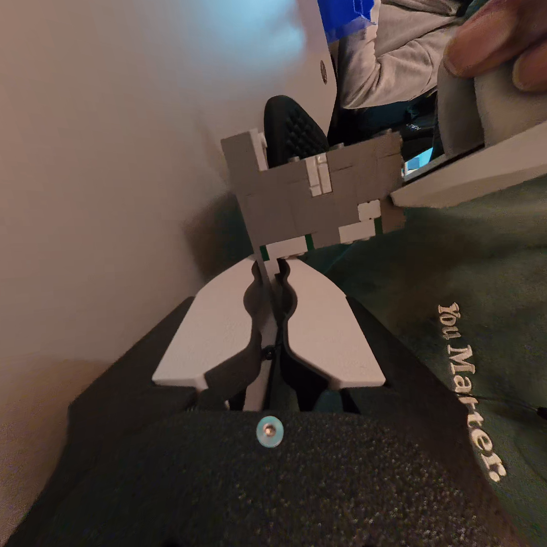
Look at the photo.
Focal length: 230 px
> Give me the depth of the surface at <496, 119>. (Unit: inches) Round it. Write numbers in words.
Three inches
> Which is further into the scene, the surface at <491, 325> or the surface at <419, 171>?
The surface at <491, 325>
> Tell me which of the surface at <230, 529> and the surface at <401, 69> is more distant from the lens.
The surface at <401, 69>
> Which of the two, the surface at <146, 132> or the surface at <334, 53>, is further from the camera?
The surface at <334, 53>
